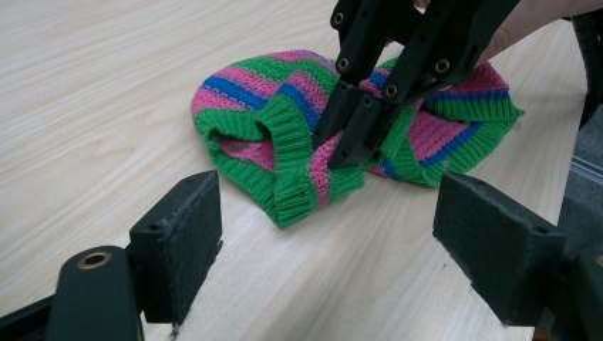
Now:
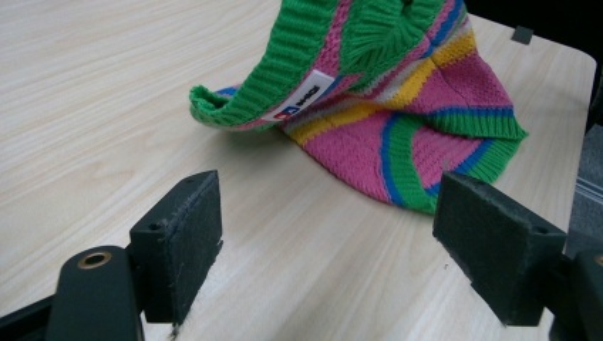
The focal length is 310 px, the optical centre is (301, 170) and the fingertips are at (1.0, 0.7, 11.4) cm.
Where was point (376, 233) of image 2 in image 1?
[370, 205]
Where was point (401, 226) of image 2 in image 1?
[396, 197]
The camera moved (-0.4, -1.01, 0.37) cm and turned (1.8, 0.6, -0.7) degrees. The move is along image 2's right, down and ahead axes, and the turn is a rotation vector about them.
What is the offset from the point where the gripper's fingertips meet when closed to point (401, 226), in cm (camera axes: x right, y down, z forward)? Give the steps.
Same point in image 1: (396, 197)
Lens distortion: small
Corrected for the turn = (396, 197) rotated by (-1.8, -0.6, 0.7) degrees = (392, 208)
Parallax in y = 208 - 226 = -18 px
Pixels from centre = 208 - 170 = 38 px
Depth = (focal length * move down - pixels from centre * move ahead) / parallax = (310 * (-1.01) - 38 * 0.37) / (-18) = (-313.1 - 14.06) / (-18) = -327.16 / (-18) = 18.2 cm
Right of the camera = (x - centre x) * depth / focal length = (401 - 301) * 18.2 / 310 = 5.9 cm
Down from the camera = (y - centre y) * depth / focal length = (226 - 170) * 18.2 / 310 = 3.3 cm
From the fingertips = (right, down, depth) - fingertips = (5.9, 3.3, 18.2) - (1.0, 0.7, 11.4) = (4.9, 2.6, 6.8) cm
If I closed now, would that point be between the fingertips? no
